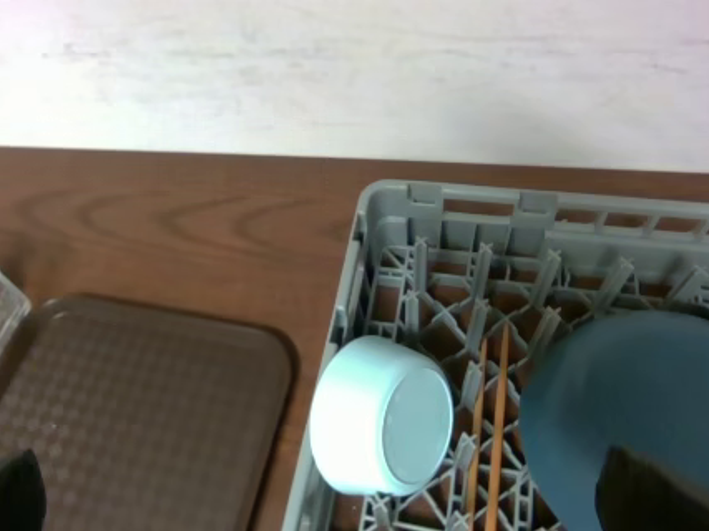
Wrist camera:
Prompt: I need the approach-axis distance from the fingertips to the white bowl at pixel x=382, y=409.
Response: Around 8.6 in forward.

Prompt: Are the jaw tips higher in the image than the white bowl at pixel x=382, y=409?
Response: No.

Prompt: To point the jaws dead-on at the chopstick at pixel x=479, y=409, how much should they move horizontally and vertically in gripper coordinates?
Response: Move the gripper 5.0 in right and 7.9 in down.

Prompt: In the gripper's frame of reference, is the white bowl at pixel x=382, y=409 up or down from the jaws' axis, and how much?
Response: Move the gripper 5.6 in down.

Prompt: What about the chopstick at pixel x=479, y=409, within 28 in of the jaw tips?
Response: yes

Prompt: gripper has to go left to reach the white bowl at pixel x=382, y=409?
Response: no

